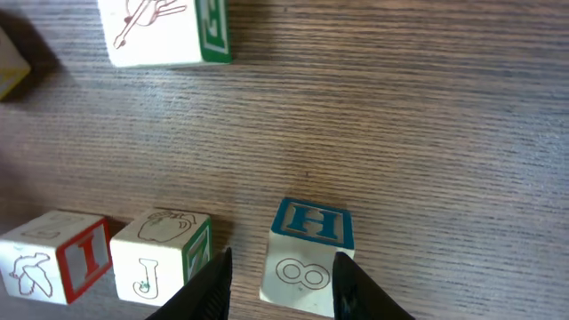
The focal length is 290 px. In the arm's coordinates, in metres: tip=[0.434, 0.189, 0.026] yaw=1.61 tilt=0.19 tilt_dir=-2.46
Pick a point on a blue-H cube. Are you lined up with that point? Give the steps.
Blue-H cube: pixel (306, 258)
Where the gripper would land: (282, 256)
Error right in the image ≈ 0.008 m
Error up in the image ≈ 0.001 m
Image right, in the arm's axes = (cos(yaw), sin(yaw)) = (cos(1.61), sin(1.61)) = (-0.039, 0.999)
Image up, in the arm's axes = (-sin(yaw), cos(yaw)) = (-0.999, -0.039)
Move = error right · image right + error up · image up = 0.008 · (-0.039, 0.999) + 0.001 · (-0.999, -0.039) = (-0.001, 0.008) m
Goal = tip + move = (0.434, 0.189) + (-0.001, 0.008) = (0.433, 0.197) m
Length of the move = √((-0.001)² + 0.008²) = 0.008 m
Lined up (within 0.02 m)? 0.008 < 0.02, so yes
